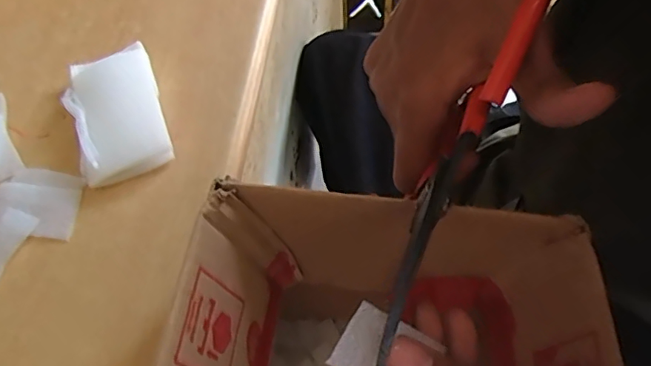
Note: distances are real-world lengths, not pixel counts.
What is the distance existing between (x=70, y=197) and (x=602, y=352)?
0.936 ft

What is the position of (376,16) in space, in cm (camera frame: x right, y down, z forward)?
(14.1, -46.2, 145.0)

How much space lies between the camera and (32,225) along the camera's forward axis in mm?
297

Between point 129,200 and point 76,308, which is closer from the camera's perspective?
point 76,308

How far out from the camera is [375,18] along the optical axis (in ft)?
4.757

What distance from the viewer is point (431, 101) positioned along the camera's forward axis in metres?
0.239

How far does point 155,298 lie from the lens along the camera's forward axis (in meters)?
0.278

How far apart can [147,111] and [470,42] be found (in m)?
0.195

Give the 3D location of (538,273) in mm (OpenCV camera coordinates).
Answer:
(101, 43, 248)

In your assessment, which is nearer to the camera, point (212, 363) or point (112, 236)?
point (212, 363)

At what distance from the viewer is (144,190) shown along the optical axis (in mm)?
312

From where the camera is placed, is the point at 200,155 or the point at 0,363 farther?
the point at 200,155

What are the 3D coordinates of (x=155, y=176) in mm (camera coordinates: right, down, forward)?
(-104, -4, 316)

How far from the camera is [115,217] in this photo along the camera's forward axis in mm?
301

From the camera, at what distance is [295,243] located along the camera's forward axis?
0.885ft

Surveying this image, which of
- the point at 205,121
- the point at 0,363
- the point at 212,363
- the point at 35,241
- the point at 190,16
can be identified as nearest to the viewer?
the point at 212,363

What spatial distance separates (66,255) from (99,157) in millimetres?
59

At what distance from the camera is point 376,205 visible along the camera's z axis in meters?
0.237

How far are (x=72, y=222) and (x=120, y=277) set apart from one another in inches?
1.85

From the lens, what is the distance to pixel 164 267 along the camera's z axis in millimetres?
289

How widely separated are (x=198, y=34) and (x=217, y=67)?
0.037 metres

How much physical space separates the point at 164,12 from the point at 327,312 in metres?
0.257

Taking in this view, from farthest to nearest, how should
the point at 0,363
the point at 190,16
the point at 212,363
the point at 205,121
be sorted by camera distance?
1. the point at 190,16
2. the point at 205,121
3. the point at 0,363
4. the point at 212,363
